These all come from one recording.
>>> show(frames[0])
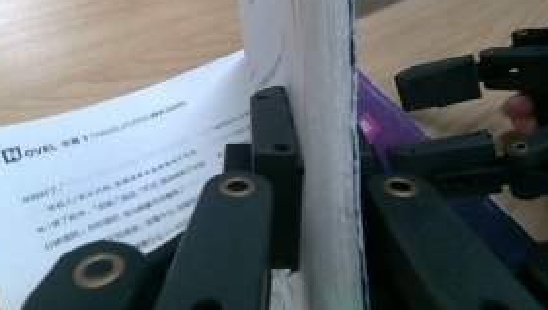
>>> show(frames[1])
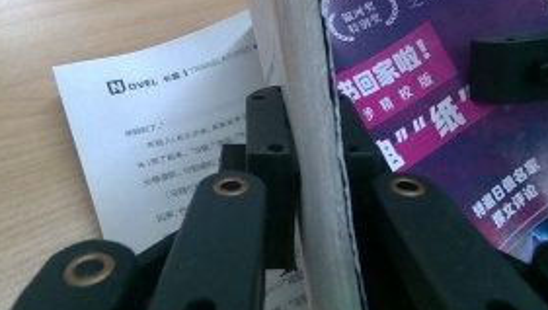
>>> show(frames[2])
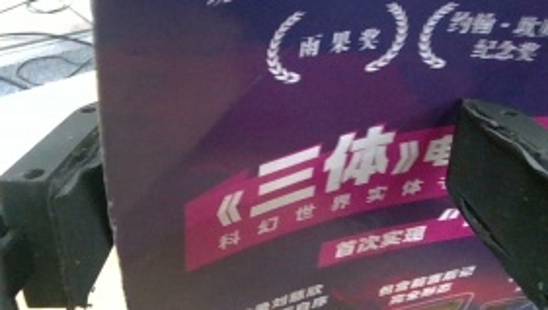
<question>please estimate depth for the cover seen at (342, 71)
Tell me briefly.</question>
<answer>About 4 in from the camera.</answer>
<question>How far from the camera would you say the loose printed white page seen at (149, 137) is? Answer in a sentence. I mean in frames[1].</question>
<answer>I'd estimate 7 in.</answer>
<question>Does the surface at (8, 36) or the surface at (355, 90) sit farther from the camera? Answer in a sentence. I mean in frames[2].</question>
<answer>The surface at (8, 36) is the more distant one.</answer>
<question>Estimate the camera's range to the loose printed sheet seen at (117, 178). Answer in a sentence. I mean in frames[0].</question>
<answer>I'd estimate 7 in.</answer>
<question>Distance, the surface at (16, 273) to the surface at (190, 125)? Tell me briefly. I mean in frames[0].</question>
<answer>Just about 3 in.</answer>
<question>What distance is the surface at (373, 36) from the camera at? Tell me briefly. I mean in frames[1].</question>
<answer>Maybe 6 in.</answer>
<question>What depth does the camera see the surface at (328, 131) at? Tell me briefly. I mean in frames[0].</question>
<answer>3 in, roughly.</answer>
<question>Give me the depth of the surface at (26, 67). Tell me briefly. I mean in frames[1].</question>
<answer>Around 7 in.</answer>
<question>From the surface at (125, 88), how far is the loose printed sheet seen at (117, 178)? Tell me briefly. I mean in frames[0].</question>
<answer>Roughly 2 in in a straight line.</answer>
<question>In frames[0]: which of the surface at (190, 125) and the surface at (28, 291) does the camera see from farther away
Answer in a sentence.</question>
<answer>The farther one is the surface at (190, 125).</answer>
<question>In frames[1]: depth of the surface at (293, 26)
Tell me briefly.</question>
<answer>About 3 in from the camera.</answer>
